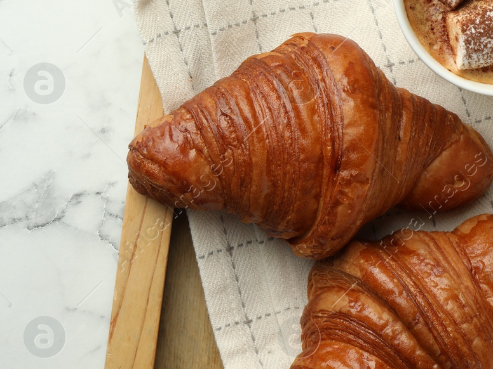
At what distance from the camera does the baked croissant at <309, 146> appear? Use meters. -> approximately 0.376 meters
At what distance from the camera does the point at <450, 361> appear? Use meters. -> approximately 0.382 meters
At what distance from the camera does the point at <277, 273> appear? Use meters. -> approximately 0.425 meters
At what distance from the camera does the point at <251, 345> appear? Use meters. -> approximately 0.422 meters
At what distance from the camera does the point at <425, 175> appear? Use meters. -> approximately 0.398 meters
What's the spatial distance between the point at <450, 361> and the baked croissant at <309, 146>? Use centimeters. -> approximately 10.9 centimeters
